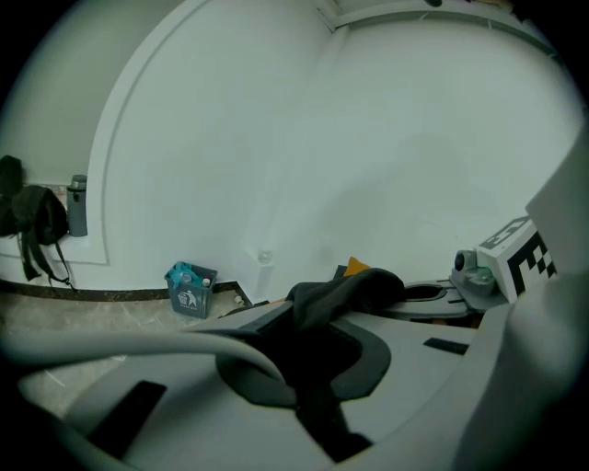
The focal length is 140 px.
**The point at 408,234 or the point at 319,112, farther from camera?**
The point at 319,112.

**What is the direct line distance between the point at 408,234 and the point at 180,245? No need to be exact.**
107 cm.

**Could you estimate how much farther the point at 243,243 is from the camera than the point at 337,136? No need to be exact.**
32 cm.

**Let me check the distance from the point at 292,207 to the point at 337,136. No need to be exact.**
45 cm.

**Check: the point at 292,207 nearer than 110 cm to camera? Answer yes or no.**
Yes.

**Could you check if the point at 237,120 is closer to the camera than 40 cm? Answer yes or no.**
No.

